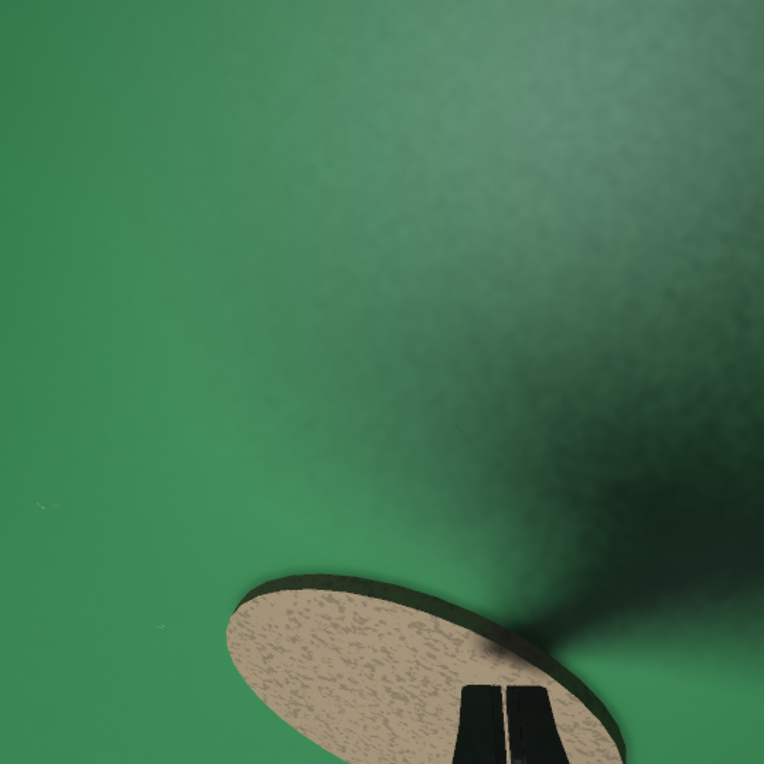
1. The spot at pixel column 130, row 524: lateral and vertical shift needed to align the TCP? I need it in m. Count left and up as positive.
(+0.086, +0.014)
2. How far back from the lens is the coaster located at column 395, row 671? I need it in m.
0.168
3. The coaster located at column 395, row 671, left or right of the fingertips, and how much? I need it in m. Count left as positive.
+0.023
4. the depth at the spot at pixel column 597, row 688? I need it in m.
0.152
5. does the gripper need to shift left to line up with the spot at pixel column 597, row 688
no
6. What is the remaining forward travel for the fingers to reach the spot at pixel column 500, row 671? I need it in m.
0.008
